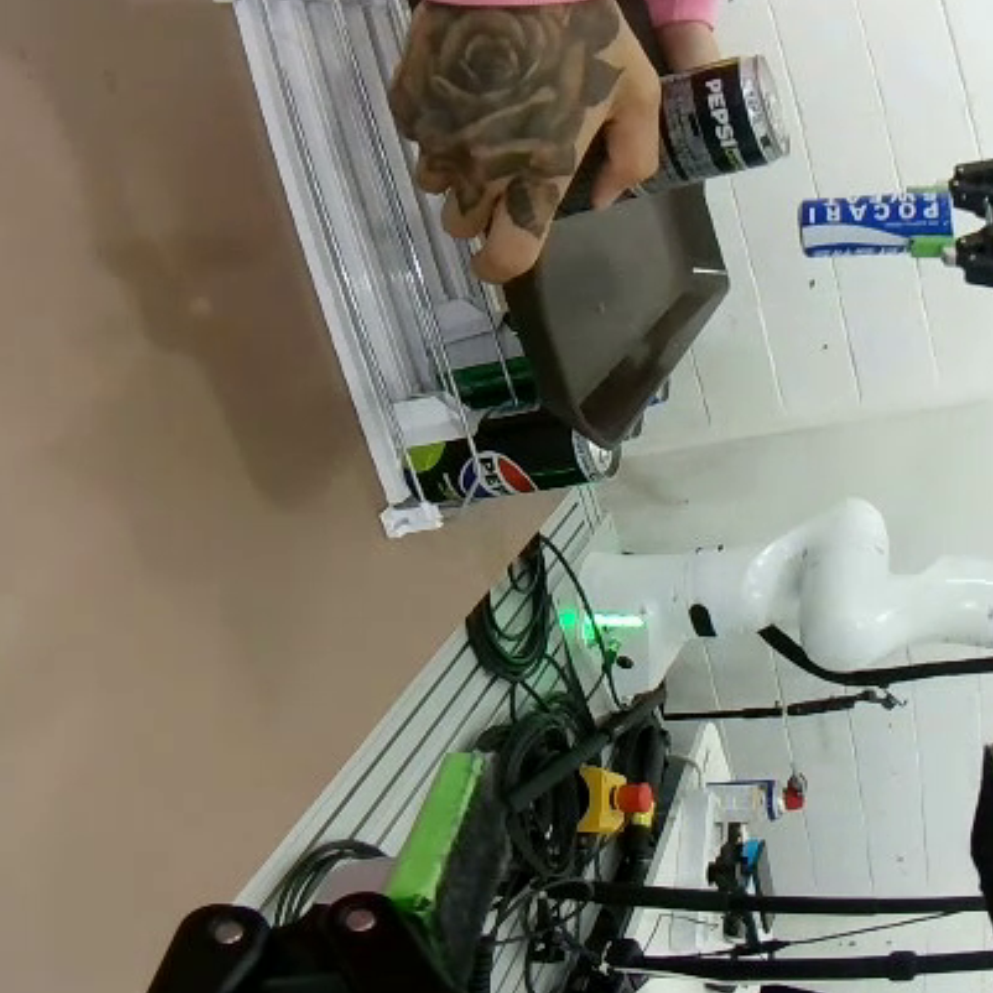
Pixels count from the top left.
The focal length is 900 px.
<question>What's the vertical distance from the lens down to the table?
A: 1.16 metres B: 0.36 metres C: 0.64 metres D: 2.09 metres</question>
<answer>B</answer>
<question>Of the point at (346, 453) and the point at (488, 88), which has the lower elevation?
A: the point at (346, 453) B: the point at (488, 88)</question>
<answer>A</answer>
